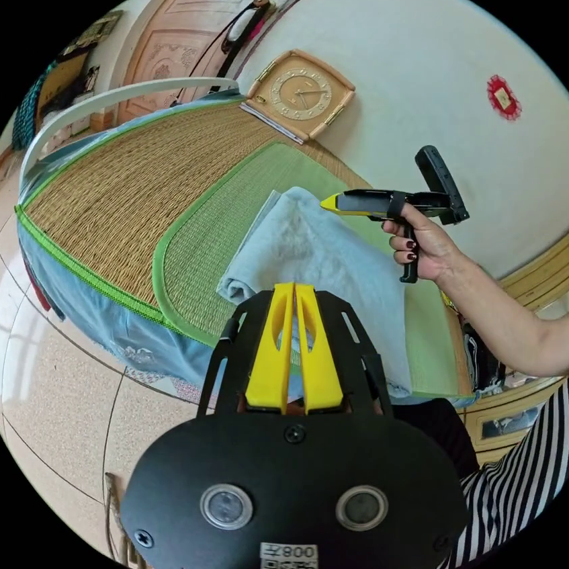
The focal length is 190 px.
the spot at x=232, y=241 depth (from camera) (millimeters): 413
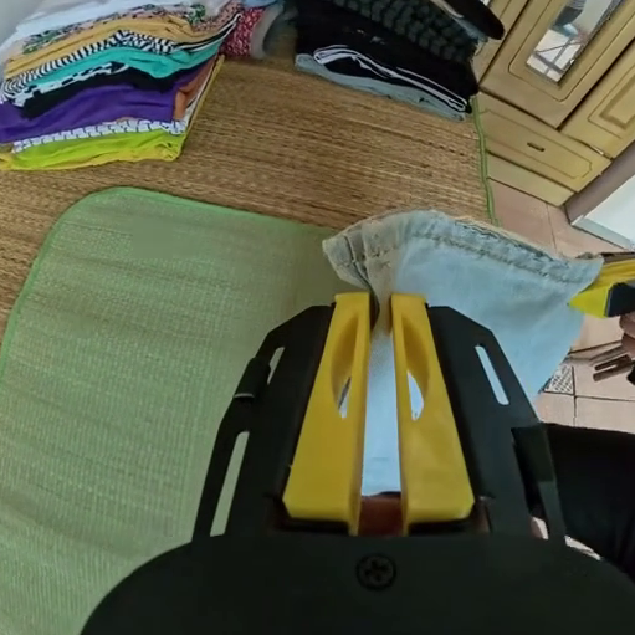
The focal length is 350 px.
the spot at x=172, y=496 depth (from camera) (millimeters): 472
